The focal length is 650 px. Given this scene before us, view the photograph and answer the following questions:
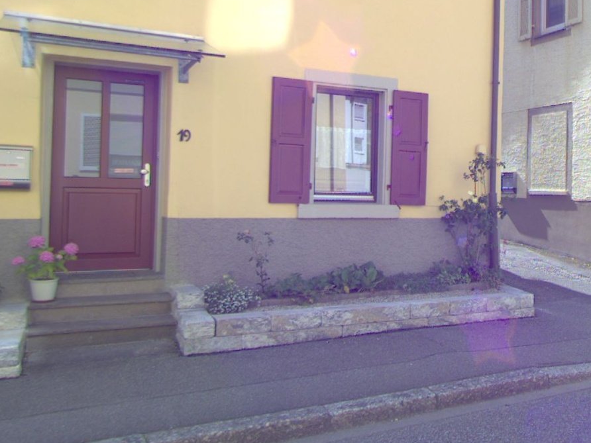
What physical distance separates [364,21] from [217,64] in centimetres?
188

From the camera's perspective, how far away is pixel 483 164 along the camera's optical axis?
8.22 m

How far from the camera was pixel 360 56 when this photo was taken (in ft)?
25.7

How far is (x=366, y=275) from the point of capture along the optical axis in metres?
7.45

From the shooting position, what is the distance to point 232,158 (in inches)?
293

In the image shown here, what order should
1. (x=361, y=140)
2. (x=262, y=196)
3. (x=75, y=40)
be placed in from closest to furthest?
1. (x=75, y=40)
2. (x=262, y=196)
3. (x=361, y=140)

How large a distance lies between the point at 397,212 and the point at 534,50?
236 inches

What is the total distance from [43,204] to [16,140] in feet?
2.25

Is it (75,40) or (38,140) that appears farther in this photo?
(38,140)

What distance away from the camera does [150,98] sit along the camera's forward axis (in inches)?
299

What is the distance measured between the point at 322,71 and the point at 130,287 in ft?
10.2

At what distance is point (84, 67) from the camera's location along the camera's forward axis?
7.42 m

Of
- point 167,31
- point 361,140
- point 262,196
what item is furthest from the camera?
point 361,140

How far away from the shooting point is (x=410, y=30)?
8047 millimetres

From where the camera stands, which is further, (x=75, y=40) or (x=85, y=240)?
(x=85, y=240)

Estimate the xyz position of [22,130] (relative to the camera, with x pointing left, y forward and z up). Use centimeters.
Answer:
(253, 682, 84)

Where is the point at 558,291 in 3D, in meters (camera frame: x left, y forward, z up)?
(-3.63, 8.61, -0.96)

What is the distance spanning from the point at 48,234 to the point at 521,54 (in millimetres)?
9238

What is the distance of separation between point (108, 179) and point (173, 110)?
1.05m

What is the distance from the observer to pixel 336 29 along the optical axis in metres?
7.78

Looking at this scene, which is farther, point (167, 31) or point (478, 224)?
point (478, 224)

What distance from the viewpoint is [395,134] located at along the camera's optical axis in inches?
315

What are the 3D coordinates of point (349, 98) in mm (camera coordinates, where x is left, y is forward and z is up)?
(-718, 8564, 1558)
